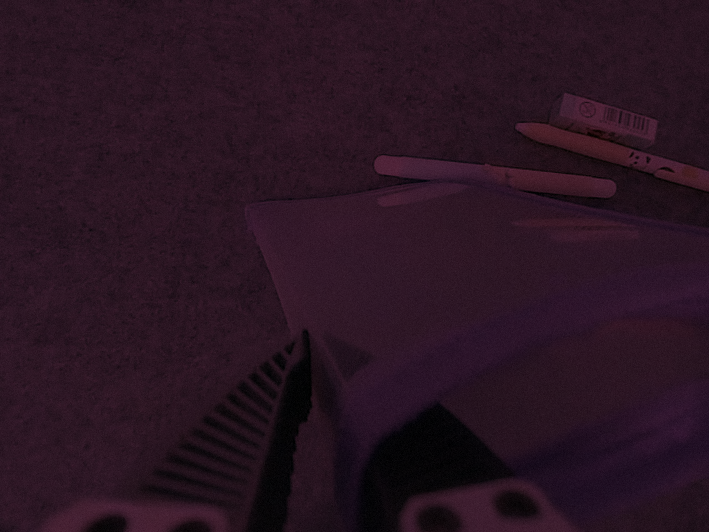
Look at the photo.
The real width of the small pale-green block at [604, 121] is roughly 0.020 m.
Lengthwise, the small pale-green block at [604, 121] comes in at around 0.061 m.
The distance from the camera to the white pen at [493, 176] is 0.292 m.
